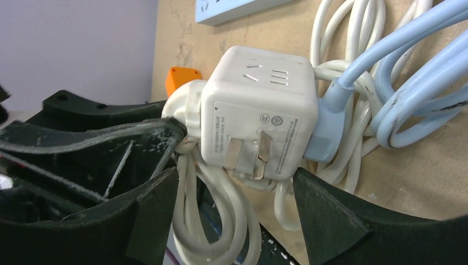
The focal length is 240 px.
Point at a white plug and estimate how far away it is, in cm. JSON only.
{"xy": [259, 106], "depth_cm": 10.6}
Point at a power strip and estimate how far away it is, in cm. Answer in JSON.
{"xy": [215, 11], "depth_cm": 28.5}
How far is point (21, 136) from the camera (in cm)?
14.9
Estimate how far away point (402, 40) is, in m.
0.095
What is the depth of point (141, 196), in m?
0.099
